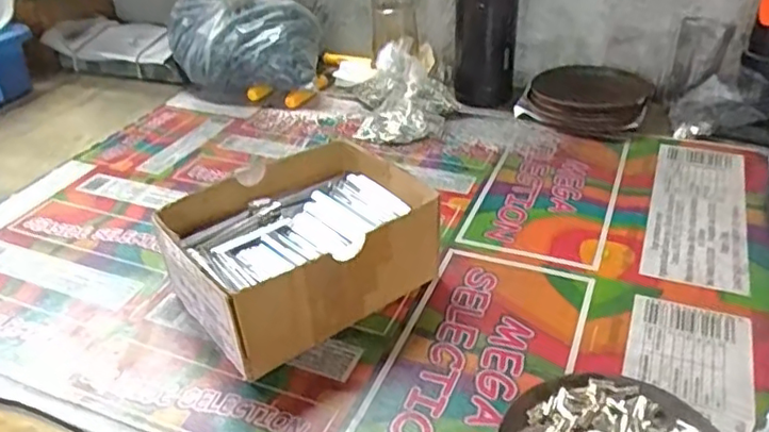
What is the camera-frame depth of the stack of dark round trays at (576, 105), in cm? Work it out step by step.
Opposite edges: (526, 86), (646, 110)
Physical size across the line of sight ≈ 12.7 cm
Size in pixels = √((646 − 526)² + (110 − 86)²) = 122 px
Focal length ≈ 640 px
Depth = focal length × physical size / size in pixels = 640 × 12.7 / 122 = 66.6 cm
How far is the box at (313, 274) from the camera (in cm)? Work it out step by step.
Opposite edges: (188, 313), (421, 180)
Physical size across the line of sight ≈ 18.8 cm
Size in pixels = √((421 − 188)² + (313 − 180)²) = 268 px
Depth = focal length × physical size / size in pixels = 640 × 18.8 / 268 = 44.9 cm
